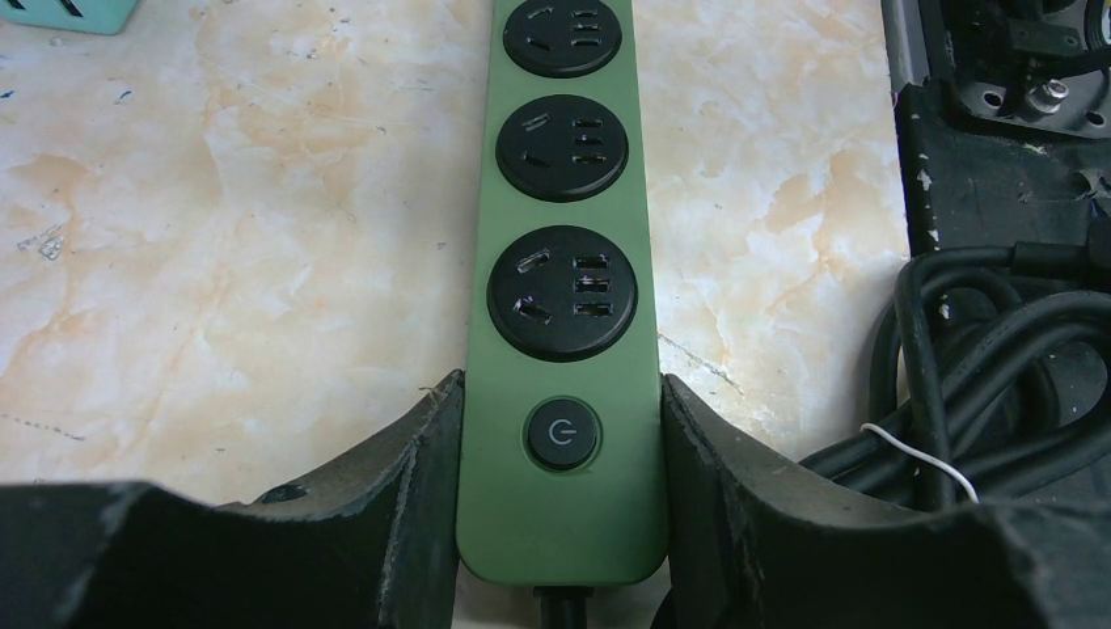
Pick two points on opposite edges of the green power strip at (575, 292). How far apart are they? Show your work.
True span ≈ 4.4 cm
Edge pixels: (473, 292), (653, 292)
Span in the image = 653 − 473 = 180 px
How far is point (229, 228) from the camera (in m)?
0.17
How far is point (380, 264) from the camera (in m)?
0.17
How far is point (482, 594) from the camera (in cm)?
13.8
